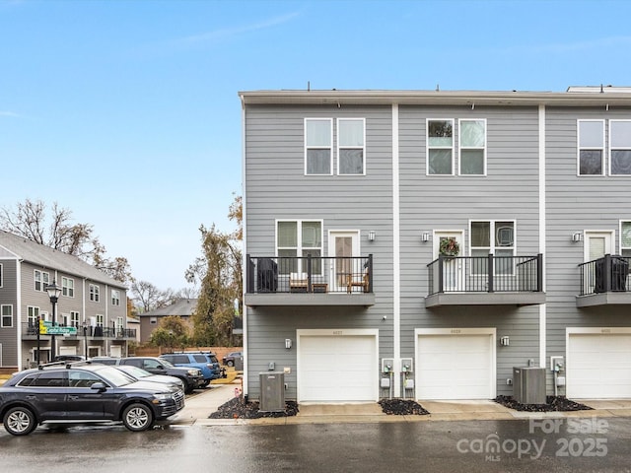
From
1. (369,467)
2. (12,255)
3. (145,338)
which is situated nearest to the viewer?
(369,467)

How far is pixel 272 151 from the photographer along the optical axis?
1389 centimetres

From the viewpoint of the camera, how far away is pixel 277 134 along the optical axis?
1391 cm

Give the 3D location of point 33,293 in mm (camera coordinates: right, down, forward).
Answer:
(-18599, 3733, 33094)

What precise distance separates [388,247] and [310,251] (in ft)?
7.14

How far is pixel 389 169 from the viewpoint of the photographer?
46.0ft

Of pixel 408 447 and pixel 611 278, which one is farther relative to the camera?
pixel 611 278

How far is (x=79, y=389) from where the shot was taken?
1096cm

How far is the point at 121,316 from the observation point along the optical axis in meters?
47.6

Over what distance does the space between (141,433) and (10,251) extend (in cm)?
2621

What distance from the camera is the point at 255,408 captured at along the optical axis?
12617 mm

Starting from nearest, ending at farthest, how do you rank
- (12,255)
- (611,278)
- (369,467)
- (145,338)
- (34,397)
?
(369,467) < (34,397) < (611,278) < (12,255) < (145,338)

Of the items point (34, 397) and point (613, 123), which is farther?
point (613, 123)

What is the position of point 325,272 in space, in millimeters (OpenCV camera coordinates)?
(279, 971, 13555)

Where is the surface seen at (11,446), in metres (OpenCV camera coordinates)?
(-5.83, 4.04, 9.64)

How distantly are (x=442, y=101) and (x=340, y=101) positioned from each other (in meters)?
2.84

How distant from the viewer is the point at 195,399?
52.3 feet

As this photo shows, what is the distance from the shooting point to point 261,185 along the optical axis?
45.3ft

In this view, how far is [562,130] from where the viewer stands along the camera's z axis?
559 inches

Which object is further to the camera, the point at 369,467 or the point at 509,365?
the point at 509,365

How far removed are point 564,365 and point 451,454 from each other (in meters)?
6.87

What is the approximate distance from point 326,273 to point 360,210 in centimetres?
199

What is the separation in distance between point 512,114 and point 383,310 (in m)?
6.62
